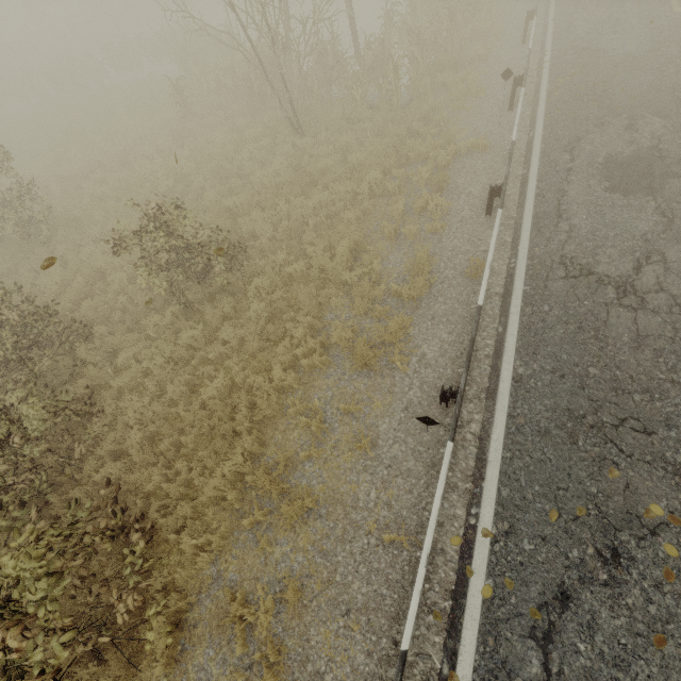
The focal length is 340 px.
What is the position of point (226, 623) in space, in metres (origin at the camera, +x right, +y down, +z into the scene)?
(-1.53, 3.78, 4.55)

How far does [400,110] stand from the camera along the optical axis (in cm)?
1149

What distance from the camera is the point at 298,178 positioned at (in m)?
10.2

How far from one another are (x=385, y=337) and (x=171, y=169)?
10.8 m

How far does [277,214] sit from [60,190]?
10455mm

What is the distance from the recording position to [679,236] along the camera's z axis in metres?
6.35

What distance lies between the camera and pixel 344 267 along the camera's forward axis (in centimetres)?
745

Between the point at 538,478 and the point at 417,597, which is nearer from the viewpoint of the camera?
the point at 417,597

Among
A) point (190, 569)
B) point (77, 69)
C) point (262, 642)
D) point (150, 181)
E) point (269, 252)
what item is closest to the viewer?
point (262, 642)

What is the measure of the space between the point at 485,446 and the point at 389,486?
1595 mm

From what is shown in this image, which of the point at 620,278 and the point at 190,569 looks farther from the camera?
the point at 620,278

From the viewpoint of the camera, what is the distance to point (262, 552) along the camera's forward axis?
5164 mm

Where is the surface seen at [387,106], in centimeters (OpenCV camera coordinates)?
(163, -805, 1173)

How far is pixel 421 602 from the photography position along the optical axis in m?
4.42

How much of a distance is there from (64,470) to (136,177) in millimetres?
11255

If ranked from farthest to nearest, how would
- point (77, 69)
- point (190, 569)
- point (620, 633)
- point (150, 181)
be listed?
point (77, 69)
point (150, 181)
point (190, 569)
point (620, 633)

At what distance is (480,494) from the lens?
191 inches

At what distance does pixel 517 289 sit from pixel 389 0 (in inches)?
1000

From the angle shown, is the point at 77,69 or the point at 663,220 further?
the point at 77,69

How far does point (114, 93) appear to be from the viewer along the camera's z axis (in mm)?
20812

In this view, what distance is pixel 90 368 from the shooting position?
7660mm

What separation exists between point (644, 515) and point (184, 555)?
632cm
